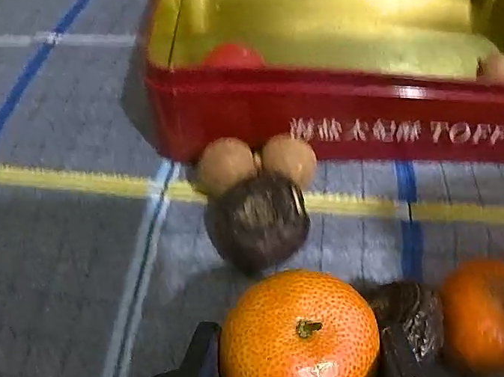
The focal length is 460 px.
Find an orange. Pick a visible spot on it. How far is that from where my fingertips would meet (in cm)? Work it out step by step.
Where the fingertips would meet: pixel (298, 334), depth ≈ 13.1 cm
Orange: pixel (302, 335), depth ≈ 10.1 cm
Ahead = object depth - fingertip depth = 10.1 - 13.1 = -3.0 cm
Right of the fingertips ≈ 0.1 cm
Down from the fingertips ≈ -0.8 cm
Straight-line distance = √(ahead² + right² + down²) = √((-3.0)² + 0.1² + (-0.8)²) = 3.1 cm
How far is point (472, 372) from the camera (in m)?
0.15
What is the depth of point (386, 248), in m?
0.18
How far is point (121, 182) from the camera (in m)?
0.19
